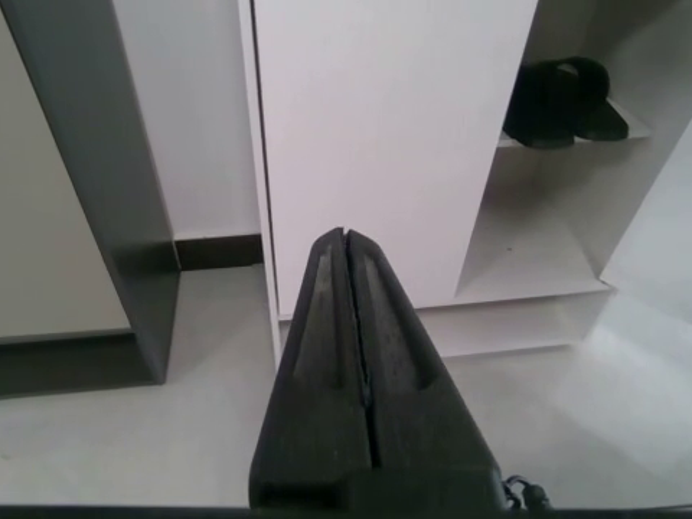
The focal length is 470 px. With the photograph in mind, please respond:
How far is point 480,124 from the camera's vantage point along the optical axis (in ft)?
1.508

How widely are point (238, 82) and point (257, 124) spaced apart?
10.86 inches

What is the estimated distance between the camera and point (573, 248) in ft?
2.366

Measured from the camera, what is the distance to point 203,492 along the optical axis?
577mm

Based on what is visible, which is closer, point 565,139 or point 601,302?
point 565,139

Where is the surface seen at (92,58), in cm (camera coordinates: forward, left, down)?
(47.5, 26.2, -20.8)

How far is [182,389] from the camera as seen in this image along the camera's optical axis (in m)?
0.672

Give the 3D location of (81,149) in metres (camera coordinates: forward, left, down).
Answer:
(0.430, 0.249, -0.104)

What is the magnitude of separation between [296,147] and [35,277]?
0.317m

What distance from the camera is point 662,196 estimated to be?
0.565 m

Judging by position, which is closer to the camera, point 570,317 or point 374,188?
point 374,188

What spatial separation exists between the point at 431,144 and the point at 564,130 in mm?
184

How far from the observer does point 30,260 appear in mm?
471

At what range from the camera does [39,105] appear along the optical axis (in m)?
0.367

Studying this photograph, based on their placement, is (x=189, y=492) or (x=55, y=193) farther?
(x=189, y=492)

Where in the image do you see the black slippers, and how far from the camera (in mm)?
(564, 101), 592 mm

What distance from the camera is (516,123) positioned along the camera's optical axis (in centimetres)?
56.0

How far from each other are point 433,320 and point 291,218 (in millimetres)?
334
